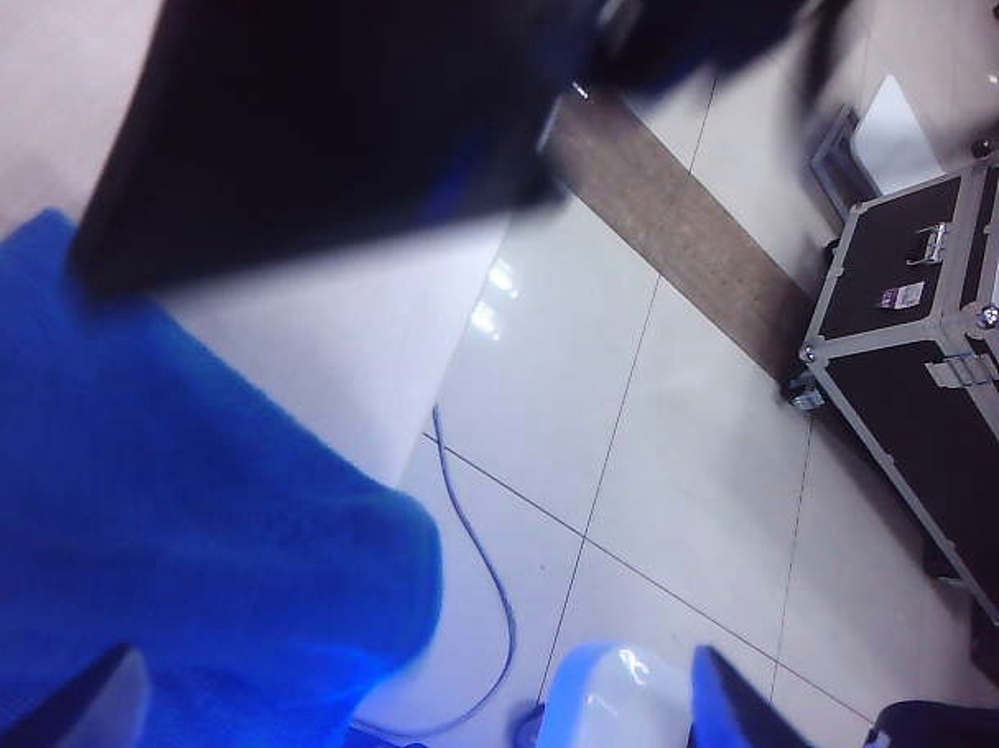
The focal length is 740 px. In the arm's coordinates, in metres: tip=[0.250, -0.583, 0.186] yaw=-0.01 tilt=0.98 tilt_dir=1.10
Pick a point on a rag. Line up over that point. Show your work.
Rag: pixel (158, 517)
Spot straight below the gripper: (181, 629)
Gap right in the picture: about -0.009 m
Gap up in the picture: about 0.026 m
Picture right, in the arm's axes = (cos(yaw), sin(yaw)) = (cos(-0.01), sin(-0.01)) = (1.000, -0.010)
Picture up, in the arm's axes = (-sin(yaw), cos(yaw)) = (0.010, 1.000)
Move = gap right * picture right + gap up * picture up = -0.009 * (1.000, -0.010) + 0.026 * (0.010, 1.000) = (-0.009, 0.026) m
New position = tip + move = (0.250, -0.583) + (-0.009, 0.026) = (0.241, -0.557) m
Length of the move = sqrt((-0.009)^2 + 0.026^2) = 0.028 m
Lined up before moving (within 0.02 m)? 0.028 >= 0.02, so no
